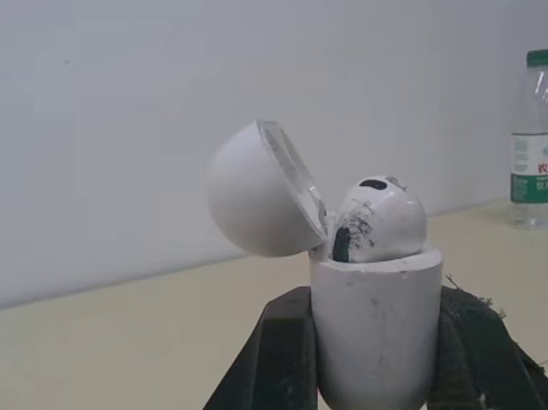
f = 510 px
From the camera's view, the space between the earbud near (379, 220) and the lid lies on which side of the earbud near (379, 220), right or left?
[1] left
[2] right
1

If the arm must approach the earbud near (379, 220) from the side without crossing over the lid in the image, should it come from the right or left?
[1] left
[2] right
2

